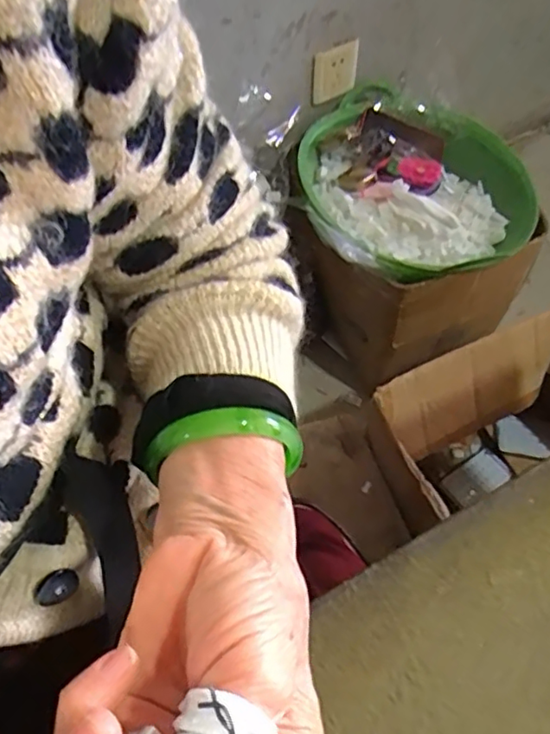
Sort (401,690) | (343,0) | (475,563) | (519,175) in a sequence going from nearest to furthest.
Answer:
1. (401,690)
2. (475,563)
3. (343,0)
4. (519,175)

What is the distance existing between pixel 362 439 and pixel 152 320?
1.939 feet

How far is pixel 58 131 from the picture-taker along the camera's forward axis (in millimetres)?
185

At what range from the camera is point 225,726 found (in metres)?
0.16

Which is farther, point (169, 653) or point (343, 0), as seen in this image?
point (343, 0)

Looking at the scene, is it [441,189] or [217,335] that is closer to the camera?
[217,335]

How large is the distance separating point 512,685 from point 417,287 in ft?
2.21

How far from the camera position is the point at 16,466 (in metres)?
0.25

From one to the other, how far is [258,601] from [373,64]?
102.3 cm

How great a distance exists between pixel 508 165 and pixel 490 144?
0.205 ft

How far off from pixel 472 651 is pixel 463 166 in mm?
957

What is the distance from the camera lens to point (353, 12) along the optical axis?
90.4 cm

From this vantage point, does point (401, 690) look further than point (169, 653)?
Yes

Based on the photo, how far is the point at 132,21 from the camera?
19.6 centimetres

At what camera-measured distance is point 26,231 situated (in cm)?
20.4

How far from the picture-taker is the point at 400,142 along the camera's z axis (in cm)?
100.2

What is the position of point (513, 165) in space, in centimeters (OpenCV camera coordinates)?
(40.4, -34.1, 99.6)

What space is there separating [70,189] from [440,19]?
1.02 meters

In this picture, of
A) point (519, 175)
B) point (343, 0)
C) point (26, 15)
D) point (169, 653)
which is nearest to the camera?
point (26, 15)

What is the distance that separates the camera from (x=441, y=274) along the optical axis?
0.86 metres

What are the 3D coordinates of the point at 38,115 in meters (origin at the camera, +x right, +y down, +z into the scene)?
(-0.072, -0.077, 0.180)

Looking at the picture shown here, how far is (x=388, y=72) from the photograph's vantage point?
103.0cm

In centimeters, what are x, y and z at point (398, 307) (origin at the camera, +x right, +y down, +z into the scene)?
(18.9, -9.1, 90.3)
